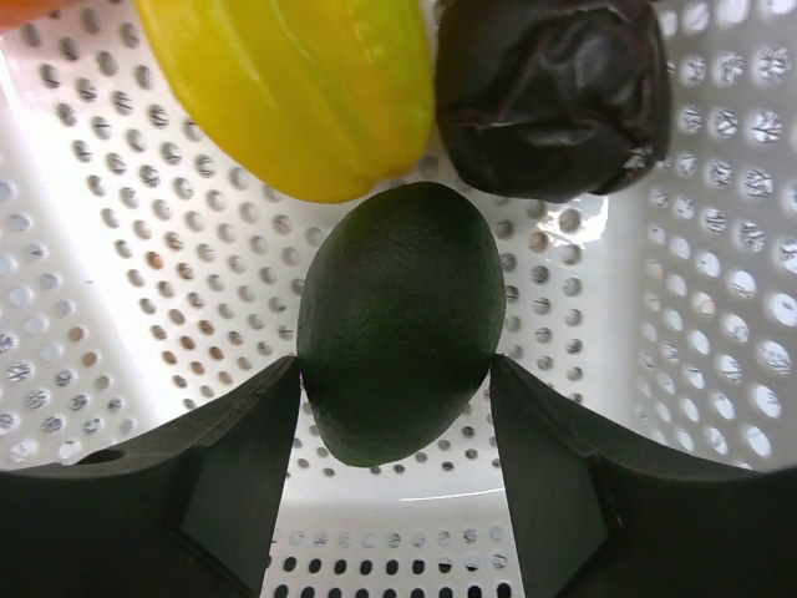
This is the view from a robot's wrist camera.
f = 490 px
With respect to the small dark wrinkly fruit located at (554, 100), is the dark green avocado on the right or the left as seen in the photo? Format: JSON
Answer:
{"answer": "left"}
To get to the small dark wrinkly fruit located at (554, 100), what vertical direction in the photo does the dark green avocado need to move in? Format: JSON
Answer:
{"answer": "up"}
